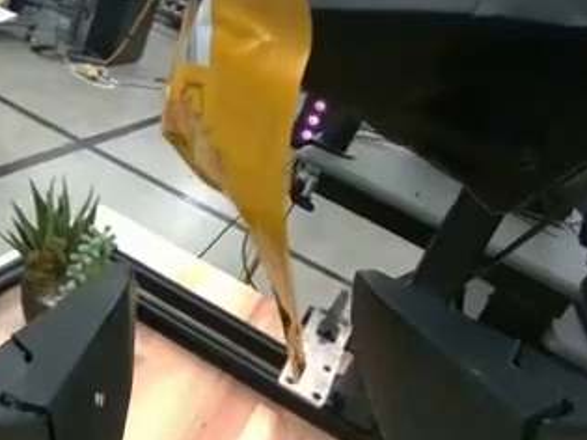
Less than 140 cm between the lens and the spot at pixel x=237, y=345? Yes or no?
yes
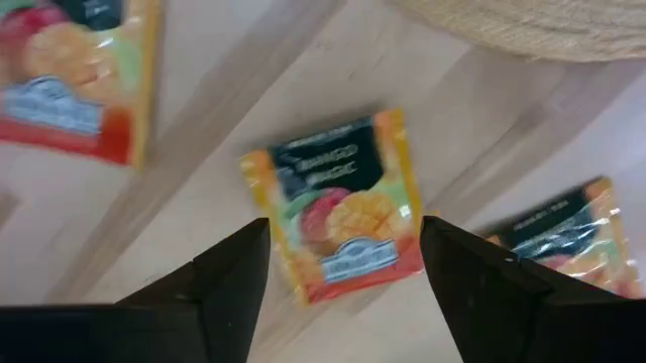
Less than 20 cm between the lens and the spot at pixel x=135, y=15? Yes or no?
yes
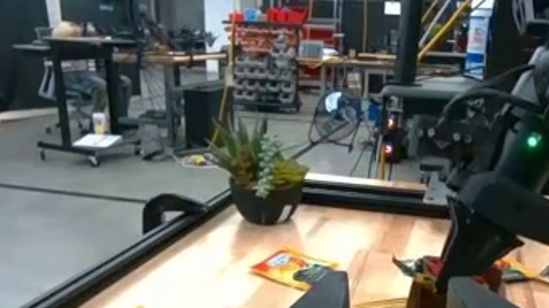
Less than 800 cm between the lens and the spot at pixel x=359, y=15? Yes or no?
yes
